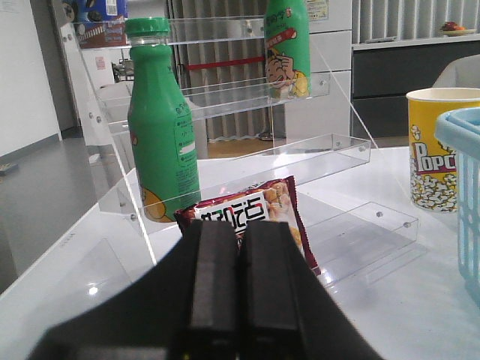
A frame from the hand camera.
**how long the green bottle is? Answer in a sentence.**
My estimate is 19.9 cm.

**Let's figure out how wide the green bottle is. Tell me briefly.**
roughly 6.4 cm

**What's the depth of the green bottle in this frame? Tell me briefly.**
36.1 cm or so.

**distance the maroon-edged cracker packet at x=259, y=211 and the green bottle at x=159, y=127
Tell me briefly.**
Straight line: 13.4 cm.

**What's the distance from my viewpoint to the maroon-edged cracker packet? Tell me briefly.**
Roughly 38.8 cm from the viewpoint.

